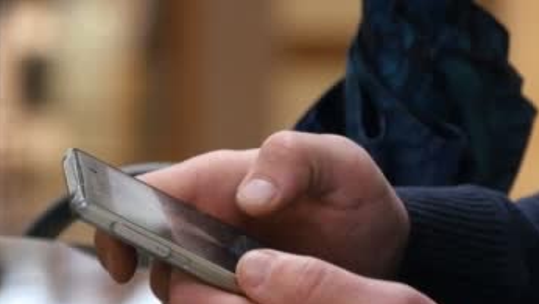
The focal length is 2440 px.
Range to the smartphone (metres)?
That's 1.07 meters.

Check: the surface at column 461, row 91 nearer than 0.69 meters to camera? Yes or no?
no

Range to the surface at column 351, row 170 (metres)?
It's 1.23 meters away.

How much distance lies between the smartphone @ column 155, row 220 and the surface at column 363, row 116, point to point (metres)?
Around 0.49 meters, point to point.

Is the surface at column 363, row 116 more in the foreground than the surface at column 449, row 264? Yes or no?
no

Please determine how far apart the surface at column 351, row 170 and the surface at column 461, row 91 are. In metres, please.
Roughly 0.31 meters.

